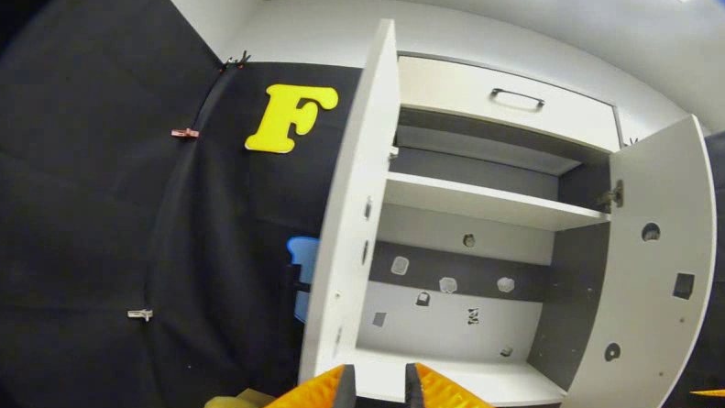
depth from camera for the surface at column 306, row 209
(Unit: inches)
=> 35.4 inches
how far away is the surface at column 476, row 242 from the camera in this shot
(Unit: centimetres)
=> 73.9 centimetres
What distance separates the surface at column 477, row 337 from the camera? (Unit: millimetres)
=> 684 millimetres
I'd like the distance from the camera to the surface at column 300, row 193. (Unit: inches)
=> 35.8 inches
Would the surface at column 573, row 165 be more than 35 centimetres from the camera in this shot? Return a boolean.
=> true
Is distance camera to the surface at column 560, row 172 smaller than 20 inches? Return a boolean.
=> false
